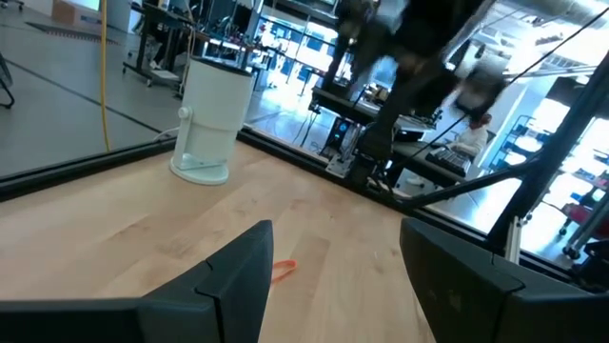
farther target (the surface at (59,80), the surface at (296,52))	The surface at (296,52).
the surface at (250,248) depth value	0.081 m.
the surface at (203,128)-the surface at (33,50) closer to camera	The surface at (203,128).
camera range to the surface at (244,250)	0.080 m.
